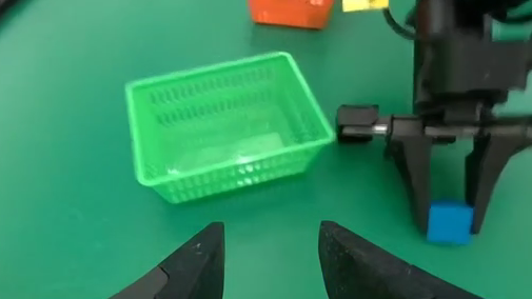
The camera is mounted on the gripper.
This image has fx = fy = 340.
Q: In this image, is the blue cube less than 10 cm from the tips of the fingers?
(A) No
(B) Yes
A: (A) No
